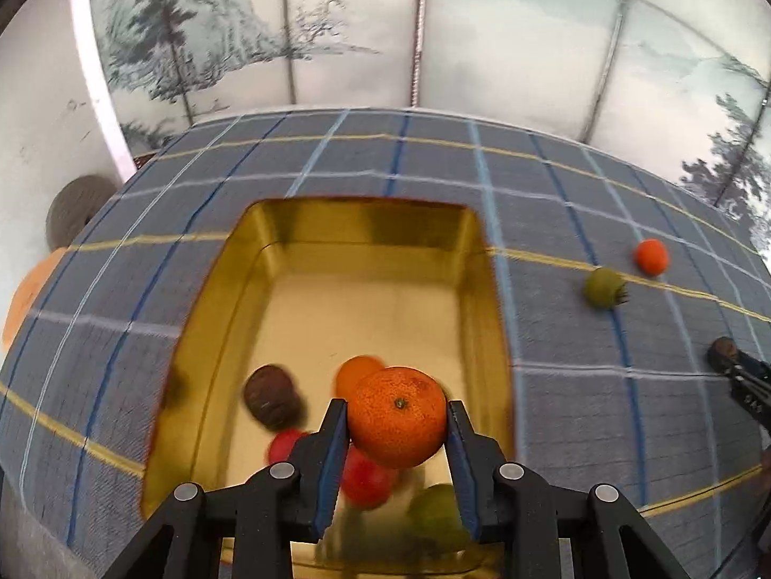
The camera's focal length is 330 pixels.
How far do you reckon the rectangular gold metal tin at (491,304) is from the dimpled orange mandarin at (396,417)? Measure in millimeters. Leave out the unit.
106
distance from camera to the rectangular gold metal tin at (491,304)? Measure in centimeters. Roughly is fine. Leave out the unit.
18
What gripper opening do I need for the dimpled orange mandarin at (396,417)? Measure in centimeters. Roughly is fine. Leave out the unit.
3
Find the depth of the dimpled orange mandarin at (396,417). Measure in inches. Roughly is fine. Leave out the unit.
4
